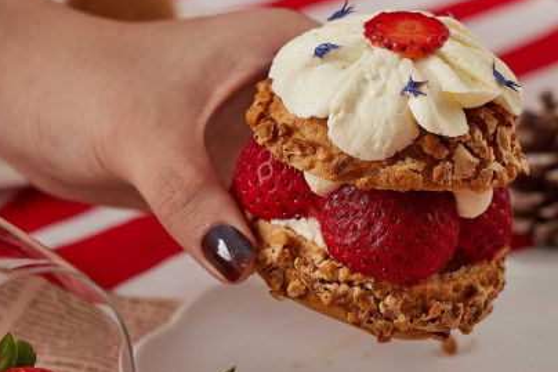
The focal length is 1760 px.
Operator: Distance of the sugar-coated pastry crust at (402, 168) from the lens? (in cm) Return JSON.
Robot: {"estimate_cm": 42.1}
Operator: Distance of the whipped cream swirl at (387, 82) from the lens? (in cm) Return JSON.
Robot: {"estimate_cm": 42.5}
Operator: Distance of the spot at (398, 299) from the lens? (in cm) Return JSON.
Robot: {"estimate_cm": 43.9}
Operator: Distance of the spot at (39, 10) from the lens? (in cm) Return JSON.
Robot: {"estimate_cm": 52.7}
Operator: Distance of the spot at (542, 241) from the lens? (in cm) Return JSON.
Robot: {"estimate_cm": 60.7}
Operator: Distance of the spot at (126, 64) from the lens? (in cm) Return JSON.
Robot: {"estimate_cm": 50.0}
